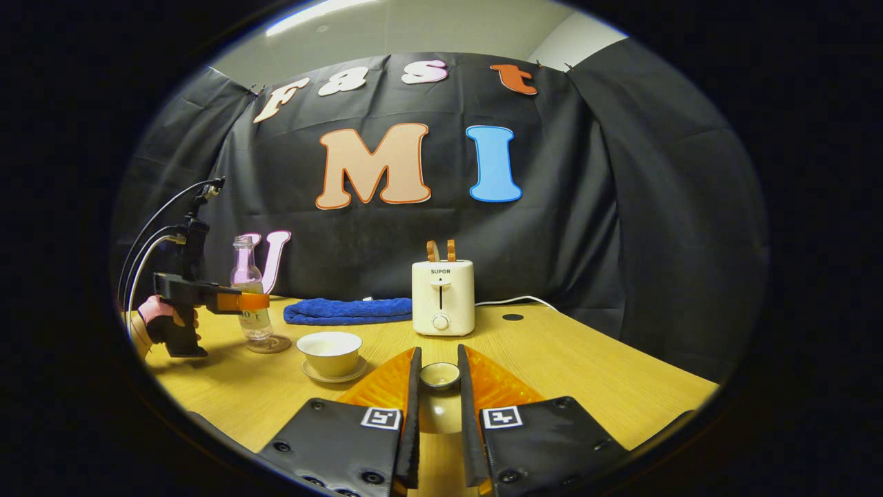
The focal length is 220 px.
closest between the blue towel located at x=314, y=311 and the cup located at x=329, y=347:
The cup
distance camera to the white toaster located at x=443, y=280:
421 mm
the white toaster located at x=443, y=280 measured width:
126 mm
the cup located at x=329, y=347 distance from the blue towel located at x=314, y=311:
282 mm
